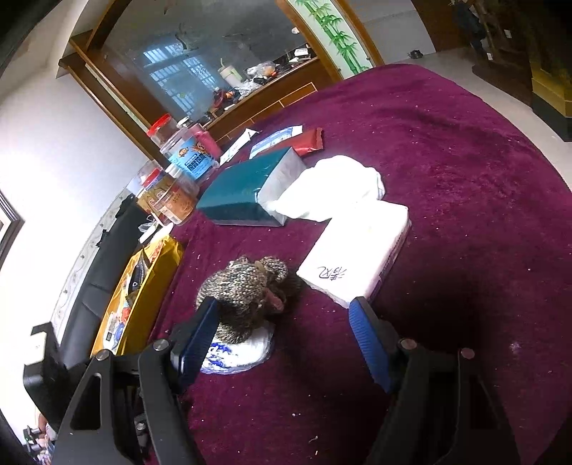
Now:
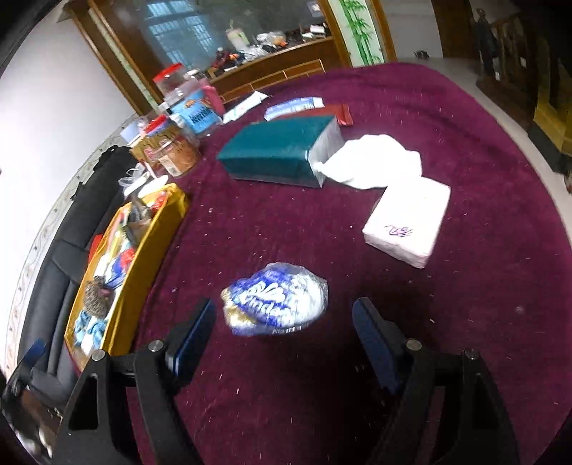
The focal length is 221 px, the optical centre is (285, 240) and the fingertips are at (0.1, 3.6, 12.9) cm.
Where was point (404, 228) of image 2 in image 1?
[336, 269]
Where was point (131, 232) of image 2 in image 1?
[137, 279]
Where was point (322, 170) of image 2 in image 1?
[276, 209]
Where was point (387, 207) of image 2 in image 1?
[325, 245]
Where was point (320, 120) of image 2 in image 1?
[277, 156]
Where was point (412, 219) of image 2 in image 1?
[349, 256]
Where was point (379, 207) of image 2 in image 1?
[316, 246]
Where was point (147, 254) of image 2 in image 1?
[145, 300]
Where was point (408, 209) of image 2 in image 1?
[348, 245]
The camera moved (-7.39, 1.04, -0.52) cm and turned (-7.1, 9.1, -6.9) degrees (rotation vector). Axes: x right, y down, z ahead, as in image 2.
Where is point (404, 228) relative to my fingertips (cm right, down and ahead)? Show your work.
Same point in image 1: (336, 269)
Lens distortion: too large to triangulate
Depth ≈ 14.3 cm
Right of the camera ≈ 8.6 cm
Down from the camera ≈ -0.9 cm
Offset = (right, down, depth) - fingertips = (8.6, -0.9, 14.3) - (0.1, 3.6, 12.9) = (8.5, -4.5, 1.4) cm
Would the fingertips close on that exact spot? no
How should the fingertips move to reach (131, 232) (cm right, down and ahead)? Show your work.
Same point in image 1: (137, 279)
Lens distortion: too large to triangulate
Depth ≈ 23.5 cm
Right of the camera ≈ -19.9 cm
Down from the camera ≈ -1.1 cm
Offset = (right, down, depth) - fingertips = (-19.9, -1.1, 23.5) - (0.1, 3.6, 12.9) = (-20.0, -4.7, 10.6) cm
Would the fingertips close on that exact spot? no
